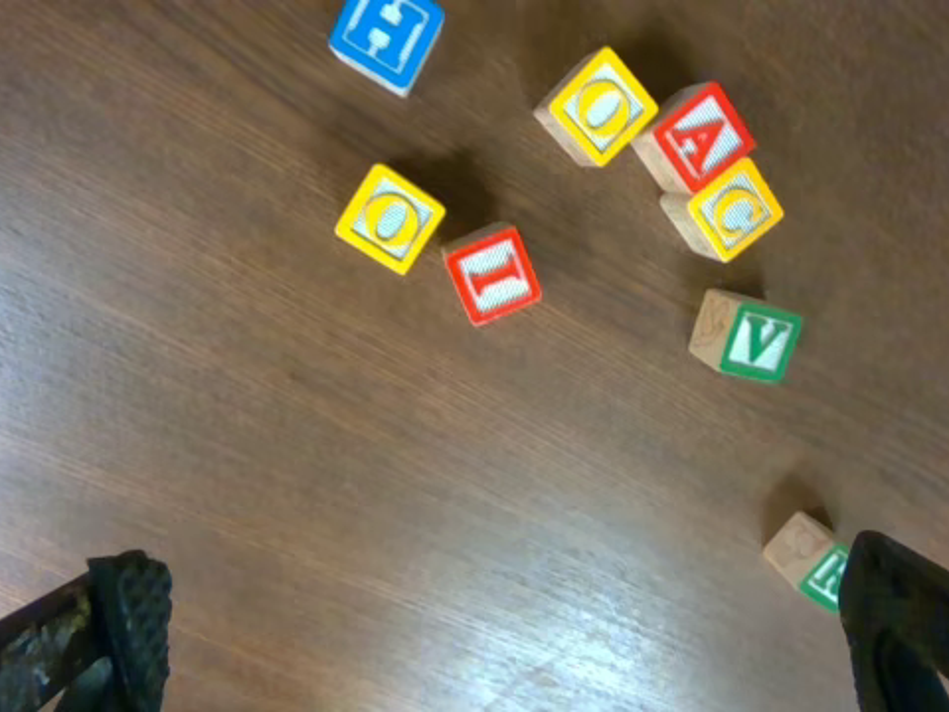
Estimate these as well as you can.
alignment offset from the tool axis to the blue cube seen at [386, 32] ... left: 3.3 cm, then up: 7.6 cm
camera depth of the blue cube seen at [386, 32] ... 21.7 cm
